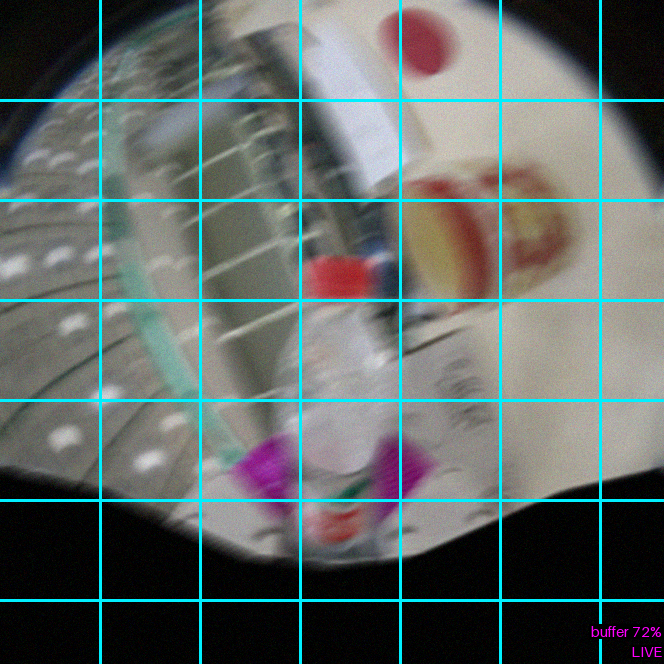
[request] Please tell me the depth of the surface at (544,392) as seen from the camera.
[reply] 16.8 cm.
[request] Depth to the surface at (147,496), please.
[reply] 145.7 cm.
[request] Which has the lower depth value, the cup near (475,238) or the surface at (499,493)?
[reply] The cup near (475,238).
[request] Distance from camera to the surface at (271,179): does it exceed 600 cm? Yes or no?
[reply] No.
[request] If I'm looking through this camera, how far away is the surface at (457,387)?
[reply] 27.9 cm.
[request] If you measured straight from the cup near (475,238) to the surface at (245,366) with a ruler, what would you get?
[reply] 538.7 cm.
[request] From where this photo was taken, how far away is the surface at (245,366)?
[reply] 507.9 cm.
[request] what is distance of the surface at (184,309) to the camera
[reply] 372.7 cm.
